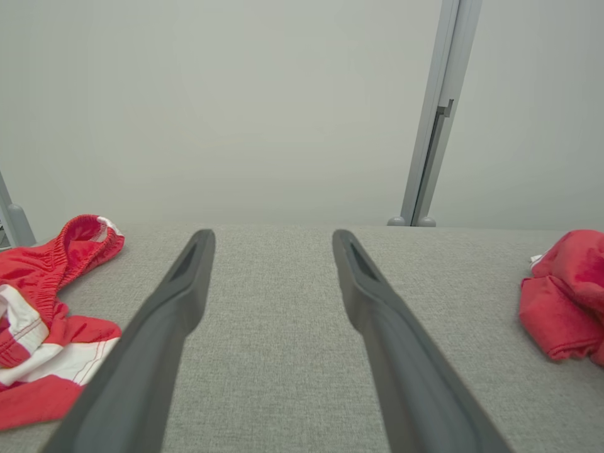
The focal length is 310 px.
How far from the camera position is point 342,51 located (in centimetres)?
56.9

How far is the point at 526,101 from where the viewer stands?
2.001ft

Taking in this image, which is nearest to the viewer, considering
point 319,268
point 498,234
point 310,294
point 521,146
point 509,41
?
point 310,294

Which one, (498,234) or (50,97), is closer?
(498,234)

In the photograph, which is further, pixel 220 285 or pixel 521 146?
pixel 521 146

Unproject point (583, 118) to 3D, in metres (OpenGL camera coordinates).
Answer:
(0.565, 0.217, -0.622)

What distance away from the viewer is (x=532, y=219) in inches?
28.86

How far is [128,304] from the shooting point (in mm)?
272

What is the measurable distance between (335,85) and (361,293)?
596mm

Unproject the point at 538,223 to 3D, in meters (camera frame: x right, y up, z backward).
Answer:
(0.546, 0.008, -0.732)

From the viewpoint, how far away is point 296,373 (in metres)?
0.218

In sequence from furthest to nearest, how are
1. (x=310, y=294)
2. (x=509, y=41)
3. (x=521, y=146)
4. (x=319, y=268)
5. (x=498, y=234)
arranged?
(x=521, y=146), (x=509, y=41), (x=498, y=234), (x=319, y=268), (x=310, y=294)

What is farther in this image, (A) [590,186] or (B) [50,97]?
(A) [590,186]

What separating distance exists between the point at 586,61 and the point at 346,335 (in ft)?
2.344

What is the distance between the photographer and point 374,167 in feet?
2.215

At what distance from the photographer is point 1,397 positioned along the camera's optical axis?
0.176 metres

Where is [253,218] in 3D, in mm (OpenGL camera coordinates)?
(-117, 18, -737)

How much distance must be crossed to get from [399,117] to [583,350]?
1.648 feet

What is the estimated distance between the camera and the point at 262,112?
62.0cm

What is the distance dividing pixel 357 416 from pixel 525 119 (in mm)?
683

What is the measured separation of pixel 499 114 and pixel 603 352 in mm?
538

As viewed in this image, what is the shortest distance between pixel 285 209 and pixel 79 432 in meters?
0.680

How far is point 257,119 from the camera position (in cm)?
62.7
